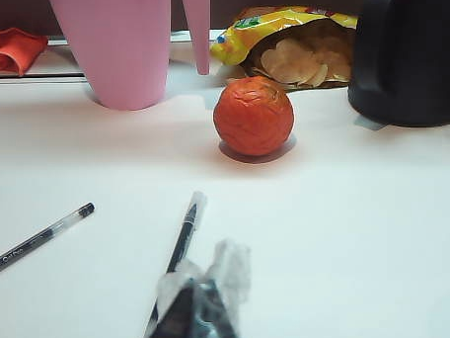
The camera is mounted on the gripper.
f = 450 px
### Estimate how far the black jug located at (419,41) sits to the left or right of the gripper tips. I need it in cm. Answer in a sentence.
Lining my fingers up with the black jug located at (419,41) takes a sideways move of 16.5 cm right.

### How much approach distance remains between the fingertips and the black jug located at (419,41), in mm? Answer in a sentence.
To be level with the black jug located at (419,41), the gripper must still advance 329 mm.

